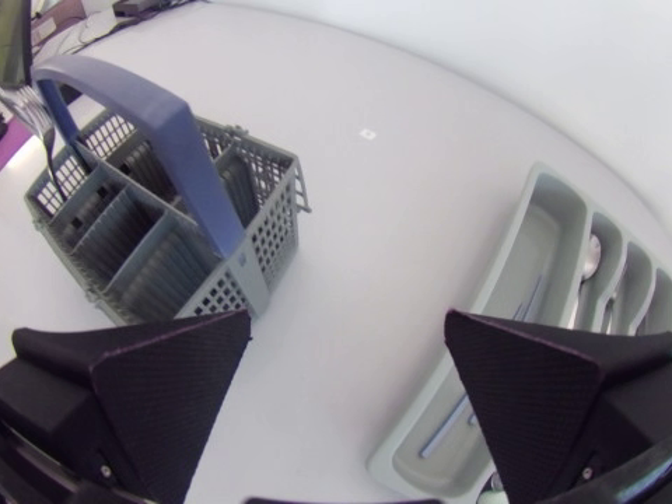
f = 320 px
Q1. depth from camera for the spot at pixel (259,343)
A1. In this image, the depth of the spot at pixel (259,343) is roughly 0.258 metres.

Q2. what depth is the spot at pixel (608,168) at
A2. The estimated depth of the spot at pixel (608,168) from the camera is 0.406 metres.

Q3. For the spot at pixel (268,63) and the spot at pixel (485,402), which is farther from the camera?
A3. From the camera's viewpoint, the farther of the spot at pixel (268,63) and the spot at pixel (485,402) is the spot at pixel (268,63).

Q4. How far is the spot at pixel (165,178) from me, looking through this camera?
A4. The spot at pixel (165,178) lies at roughly 0.276 metres from the camera.

